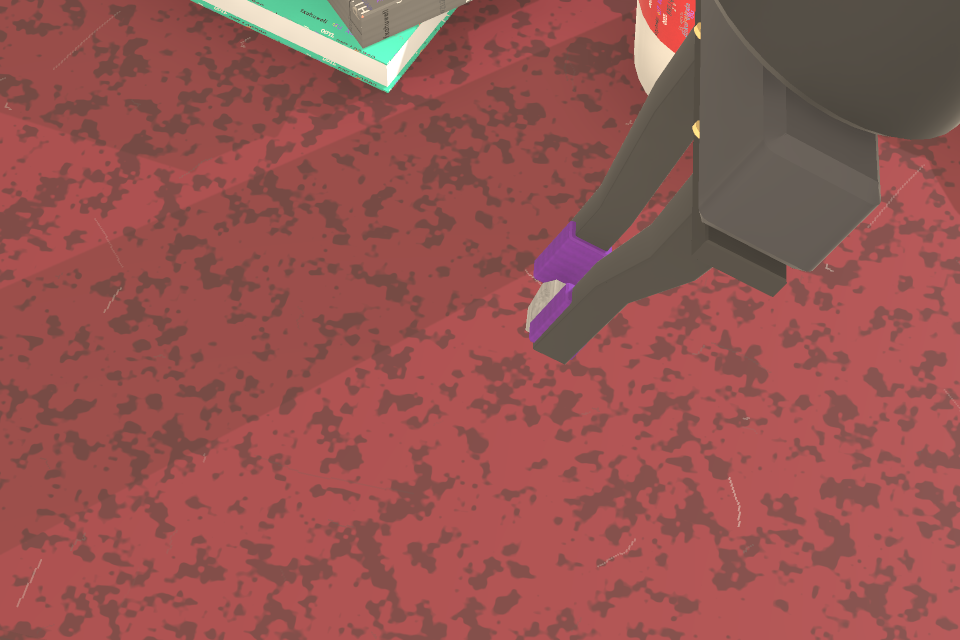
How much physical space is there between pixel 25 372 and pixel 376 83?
0.195m

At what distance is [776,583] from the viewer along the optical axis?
3.478ft

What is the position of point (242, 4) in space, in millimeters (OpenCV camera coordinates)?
(-99, -131, 1209)

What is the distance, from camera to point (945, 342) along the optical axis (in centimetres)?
112.2

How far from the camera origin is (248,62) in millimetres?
1204

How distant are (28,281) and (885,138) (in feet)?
1.147

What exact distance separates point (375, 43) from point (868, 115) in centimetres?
60.0

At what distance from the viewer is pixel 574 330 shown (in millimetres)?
681

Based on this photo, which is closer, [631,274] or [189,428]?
[631,274]

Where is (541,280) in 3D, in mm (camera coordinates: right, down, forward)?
(15, -10, 704)

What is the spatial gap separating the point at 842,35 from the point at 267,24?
0.643 m

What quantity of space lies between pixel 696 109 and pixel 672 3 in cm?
49.5

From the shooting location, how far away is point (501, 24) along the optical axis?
1216 mm

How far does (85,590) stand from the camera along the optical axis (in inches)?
41.69

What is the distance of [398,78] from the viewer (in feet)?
3.930

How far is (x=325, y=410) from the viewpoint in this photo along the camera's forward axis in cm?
110.4

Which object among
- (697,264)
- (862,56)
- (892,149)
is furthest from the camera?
(892,149)

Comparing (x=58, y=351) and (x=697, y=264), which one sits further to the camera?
(x=58, y=351)

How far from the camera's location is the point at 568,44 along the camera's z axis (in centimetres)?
121.0

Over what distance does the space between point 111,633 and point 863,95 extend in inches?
20.56

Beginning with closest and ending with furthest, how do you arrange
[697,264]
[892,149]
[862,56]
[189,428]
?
[862,56] → [697,264] → [189,428] → [892,149]

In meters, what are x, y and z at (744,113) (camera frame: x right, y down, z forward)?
(0.056, -0.043, 0.609)

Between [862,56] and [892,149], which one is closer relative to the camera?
[862,56]
